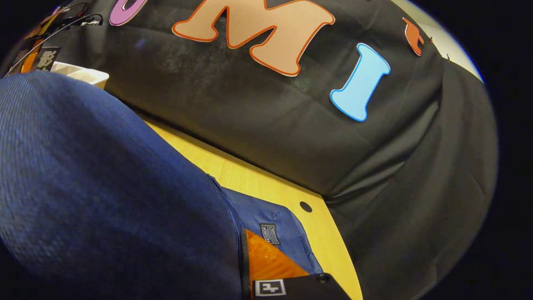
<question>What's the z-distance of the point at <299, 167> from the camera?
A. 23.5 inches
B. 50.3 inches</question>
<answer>A</answer>
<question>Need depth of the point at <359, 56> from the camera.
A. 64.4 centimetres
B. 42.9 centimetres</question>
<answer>B</answer>
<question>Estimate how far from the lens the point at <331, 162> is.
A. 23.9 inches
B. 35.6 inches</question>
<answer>A</answer>
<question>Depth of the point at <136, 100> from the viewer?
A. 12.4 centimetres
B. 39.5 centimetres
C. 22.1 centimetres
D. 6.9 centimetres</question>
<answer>B</answer>
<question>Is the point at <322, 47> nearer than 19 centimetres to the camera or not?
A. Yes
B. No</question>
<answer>B</answer>
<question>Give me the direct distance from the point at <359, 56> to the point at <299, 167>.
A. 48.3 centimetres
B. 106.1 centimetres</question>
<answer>A</answer>
